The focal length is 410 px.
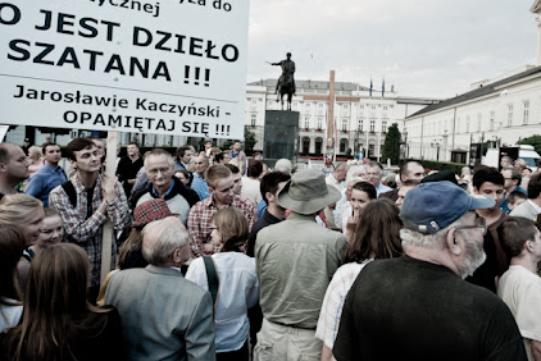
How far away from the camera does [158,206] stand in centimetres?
320

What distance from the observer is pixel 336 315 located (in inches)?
87.5

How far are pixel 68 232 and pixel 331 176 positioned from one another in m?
5.39

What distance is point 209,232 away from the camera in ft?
12.0

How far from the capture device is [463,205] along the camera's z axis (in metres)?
1.46

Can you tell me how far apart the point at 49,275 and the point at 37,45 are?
1.87m

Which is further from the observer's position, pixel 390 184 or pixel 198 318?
pixel 390 184

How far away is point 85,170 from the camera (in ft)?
11.3

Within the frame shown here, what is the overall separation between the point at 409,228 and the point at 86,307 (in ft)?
4.60

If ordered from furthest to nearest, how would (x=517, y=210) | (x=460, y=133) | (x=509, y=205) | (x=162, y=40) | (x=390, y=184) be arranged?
(x=460, y=133) → (x=390, y=184) → (x=509, y=205) → (x=517, y=210) → (x=162, y=40)

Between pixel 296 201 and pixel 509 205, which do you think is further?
pixel 509 205

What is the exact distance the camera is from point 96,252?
3.40 meters

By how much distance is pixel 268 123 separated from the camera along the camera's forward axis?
13521mm

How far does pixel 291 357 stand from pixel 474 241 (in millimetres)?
1483

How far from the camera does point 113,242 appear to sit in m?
3.69

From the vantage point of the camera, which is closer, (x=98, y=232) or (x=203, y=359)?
(x=203, y=359)

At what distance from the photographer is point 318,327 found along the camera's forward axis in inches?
91.3

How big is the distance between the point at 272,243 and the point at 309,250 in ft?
0.82

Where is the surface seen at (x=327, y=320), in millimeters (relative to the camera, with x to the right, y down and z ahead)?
(314, 759, 2254)

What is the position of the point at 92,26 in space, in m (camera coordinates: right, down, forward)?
(-1.30, -1.13, 2.99)

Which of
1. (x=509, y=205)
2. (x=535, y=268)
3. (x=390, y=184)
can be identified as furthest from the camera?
(x=390, y=184)

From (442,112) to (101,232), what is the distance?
6770 centimetres

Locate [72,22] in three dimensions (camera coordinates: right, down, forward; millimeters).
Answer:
(-1415, -1138, 2929)
